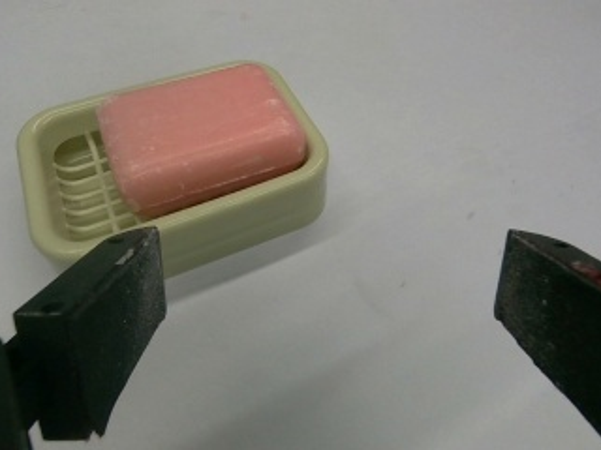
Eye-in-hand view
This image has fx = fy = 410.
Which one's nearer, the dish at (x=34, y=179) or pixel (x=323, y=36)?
dish at (x=34, y=179)
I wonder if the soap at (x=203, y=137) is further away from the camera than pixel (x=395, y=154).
No.
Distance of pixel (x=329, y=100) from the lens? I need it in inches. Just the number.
9.5
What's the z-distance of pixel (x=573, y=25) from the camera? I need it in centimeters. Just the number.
30.5
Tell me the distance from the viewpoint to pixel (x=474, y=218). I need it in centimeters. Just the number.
20.3
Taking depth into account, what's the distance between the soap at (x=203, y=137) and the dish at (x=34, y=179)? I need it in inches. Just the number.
2.7
